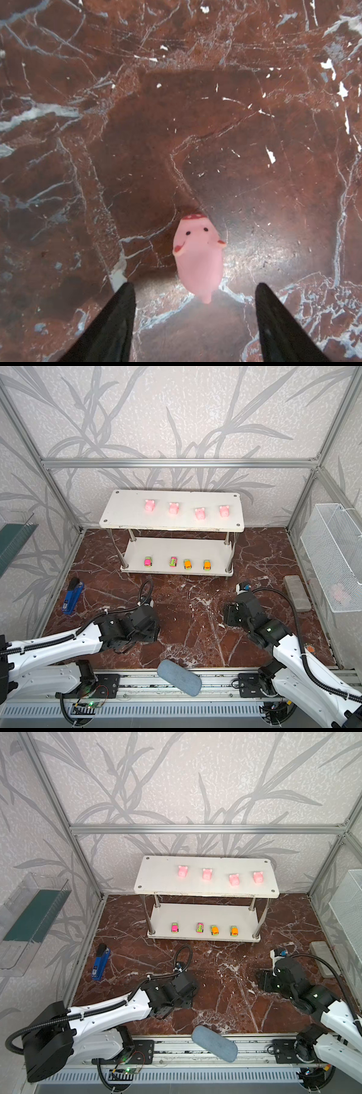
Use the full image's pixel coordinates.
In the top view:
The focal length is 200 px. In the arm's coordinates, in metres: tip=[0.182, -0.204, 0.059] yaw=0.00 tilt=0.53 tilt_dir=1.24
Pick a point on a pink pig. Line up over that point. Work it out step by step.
Pink pig: pixel (198, 257)
Going straight down, the gripper lands at: (186, 271)
Error right in the image: about 0.007 m
Error up in the image: about 0.009 m
Image right, in the arm's axes = (cos(yaw), sin(yaw)) = (cos(0.00), sin(0.00)) = (1.000, 0.000)
Image up, in the arm's axes = (-sin(yaw), cos(yaw)) = (0.000, 1.000)
Move = error right * image right + error up * image up = 0.007 * (1.000, 0.000) + 0.009 * (0.000, 1.000) = (0.007, 0.009) m
Target = tip + move = (0.182, -0.204) + (0.007, 0.009) = (0.189, -0.195) m
Distance to move = sqrt(0.007^2 + 0.009^2) = 0.011 m
Lined up before moving (within 0.02 m)? 0.011 < 0.02, so yes
